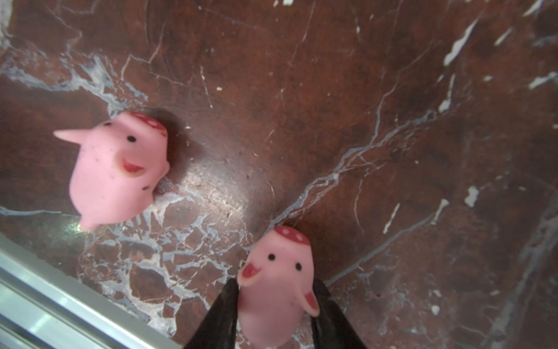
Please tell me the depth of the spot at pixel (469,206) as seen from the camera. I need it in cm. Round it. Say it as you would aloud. Nine centimetres
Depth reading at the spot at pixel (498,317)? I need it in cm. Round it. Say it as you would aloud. Ten centimetres
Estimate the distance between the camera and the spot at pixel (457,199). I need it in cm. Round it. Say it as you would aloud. Nine centimetres
